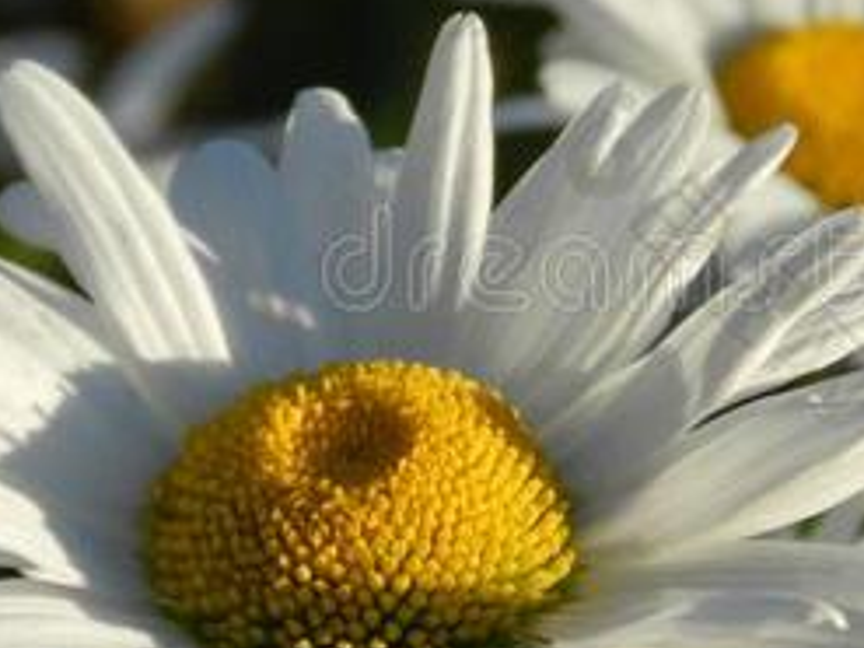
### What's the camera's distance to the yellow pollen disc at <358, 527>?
27.5 cm

